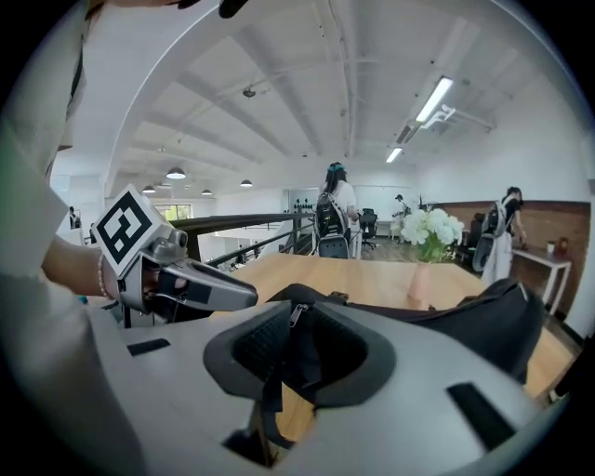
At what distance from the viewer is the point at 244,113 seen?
296.1 cm

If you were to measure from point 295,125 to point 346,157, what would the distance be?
8.993 ft

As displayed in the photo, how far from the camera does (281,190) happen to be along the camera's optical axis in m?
5.910

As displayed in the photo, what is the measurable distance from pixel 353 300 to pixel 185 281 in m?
0.441

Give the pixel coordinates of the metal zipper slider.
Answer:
(295, 315)

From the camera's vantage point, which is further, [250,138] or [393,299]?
[250,138]

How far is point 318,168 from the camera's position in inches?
222.60

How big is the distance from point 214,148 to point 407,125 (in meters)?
5.834

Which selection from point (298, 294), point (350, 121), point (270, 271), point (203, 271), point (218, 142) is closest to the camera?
point (203, 271)

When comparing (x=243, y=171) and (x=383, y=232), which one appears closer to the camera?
(x=383, y=232)

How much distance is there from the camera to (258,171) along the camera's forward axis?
5954 mm

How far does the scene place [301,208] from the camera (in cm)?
611.1

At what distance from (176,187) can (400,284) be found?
7.686m

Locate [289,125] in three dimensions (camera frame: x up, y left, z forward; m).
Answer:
(3.337, 0.287, 3.620)

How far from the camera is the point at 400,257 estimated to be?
2.904 metres

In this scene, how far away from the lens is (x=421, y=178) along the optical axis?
3888 millimetres

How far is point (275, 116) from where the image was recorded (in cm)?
320.5

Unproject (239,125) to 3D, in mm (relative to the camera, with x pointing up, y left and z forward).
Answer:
(3255, 1781, 3384)
